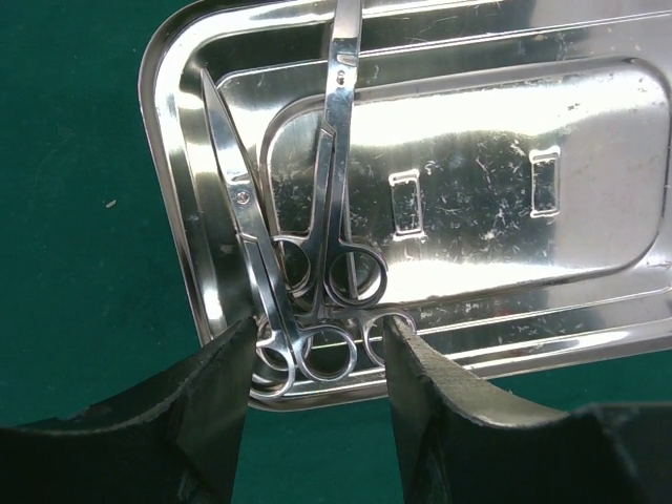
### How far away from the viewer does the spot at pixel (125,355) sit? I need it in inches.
About 7.1 inches from the camera.

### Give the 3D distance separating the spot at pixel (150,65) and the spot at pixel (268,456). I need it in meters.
Around 0.178 meters.

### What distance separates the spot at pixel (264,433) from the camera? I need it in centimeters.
About 19.5 centimeters from the camera.

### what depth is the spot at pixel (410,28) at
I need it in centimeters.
Maybe 15.3 centimeters.

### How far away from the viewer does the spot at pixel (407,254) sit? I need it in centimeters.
Estimated at 17.6 centimeters.

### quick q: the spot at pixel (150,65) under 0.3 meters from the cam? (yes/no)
Yes

